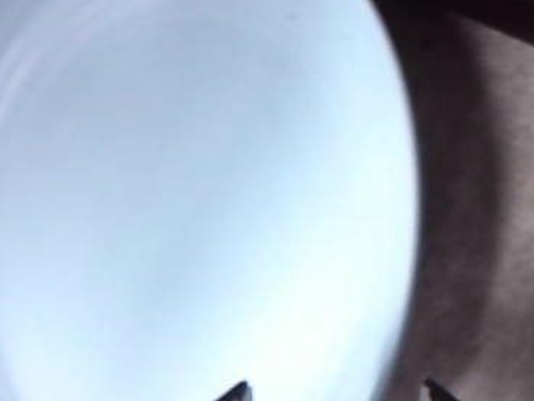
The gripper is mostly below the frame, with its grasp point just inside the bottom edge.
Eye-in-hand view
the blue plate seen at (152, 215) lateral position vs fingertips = 5.7 cm left
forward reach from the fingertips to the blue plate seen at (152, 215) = 8.3 cm
